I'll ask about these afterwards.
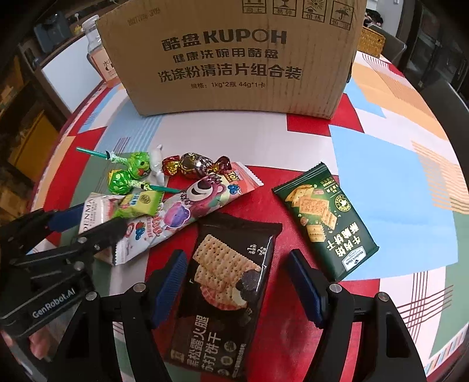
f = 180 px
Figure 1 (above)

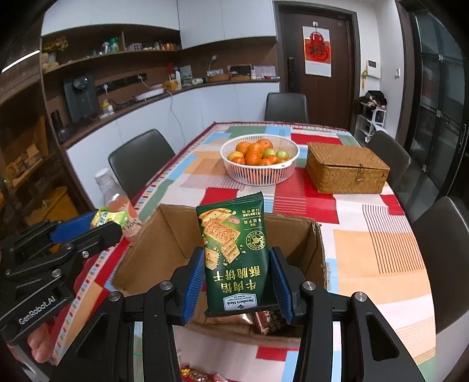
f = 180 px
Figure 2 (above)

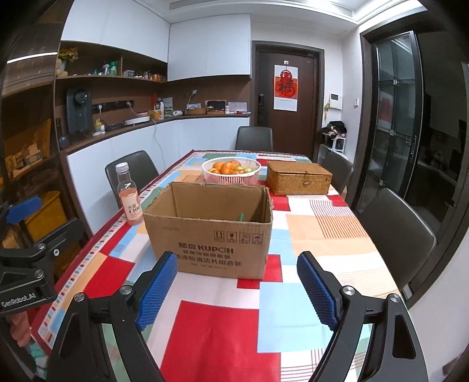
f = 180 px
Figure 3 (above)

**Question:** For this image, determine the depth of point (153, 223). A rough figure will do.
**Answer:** About 12 inches.

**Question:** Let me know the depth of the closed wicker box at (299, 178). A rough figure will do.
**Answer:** About 26 inches.

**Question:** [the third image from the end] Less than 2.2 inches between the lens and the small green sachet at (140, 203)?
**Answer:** Nope.

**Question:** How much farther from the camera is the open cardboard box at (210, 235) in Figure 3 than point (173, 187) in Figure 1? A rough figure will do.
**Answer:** 6 inches.

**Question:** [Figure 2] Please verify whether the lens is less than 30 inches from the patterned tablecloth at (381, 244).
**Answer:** Yep.

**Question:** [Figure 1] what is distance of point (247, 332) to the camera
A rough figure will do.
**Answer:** About 4 inches.

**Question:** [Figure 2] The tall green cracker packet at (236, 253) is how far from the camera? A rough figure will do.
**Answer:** About 5 inches.

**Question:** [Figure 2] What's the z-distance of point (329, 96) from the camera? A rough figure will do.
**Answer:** About 70 inches.

